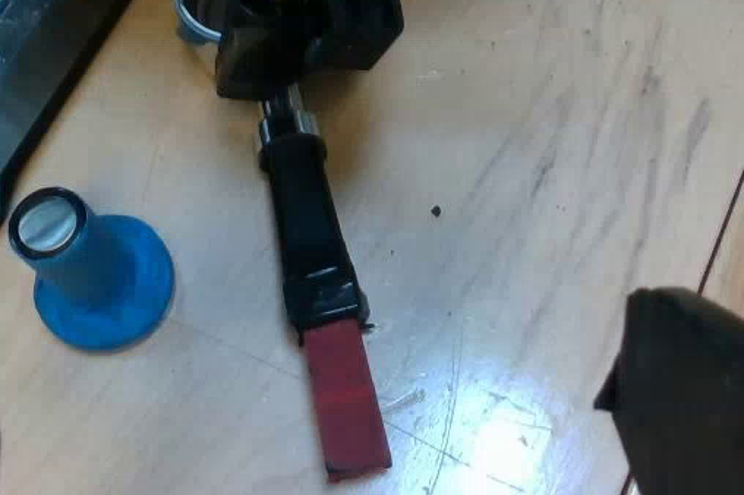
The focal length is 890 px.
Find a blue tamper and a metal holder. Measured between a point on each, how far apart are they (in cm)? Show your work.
Blue tamper: at (93, 270), depth ≈ 28.8 cm
Metal holder: at (309, 226), depth ≈ 30.9 cm
Offset across the image ≈ 7.2 cm
Depth offset = 30.9 - 28.8 = 2.1 cm
Straight-line distance = sqrt(offset across the image^2 + depth offset^2) = sqrt(7.2^2 + 2.1^2) = 7.5 cm
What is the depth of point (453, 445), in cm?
29.9
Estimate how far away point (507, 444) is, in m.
0.298
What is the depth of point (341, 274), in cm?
30.3
